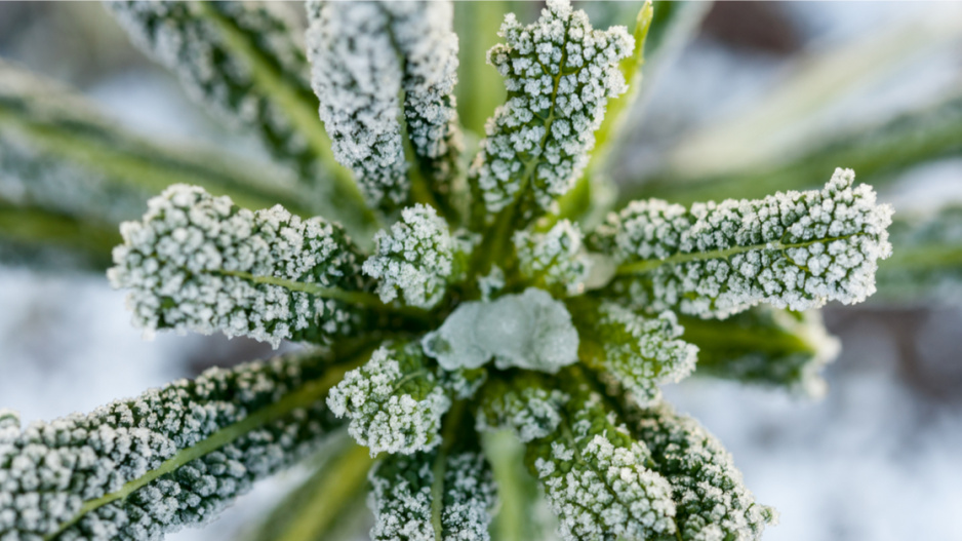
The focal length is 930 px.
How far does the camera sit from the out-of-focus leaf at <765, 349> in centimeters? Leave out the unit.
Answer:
27.2
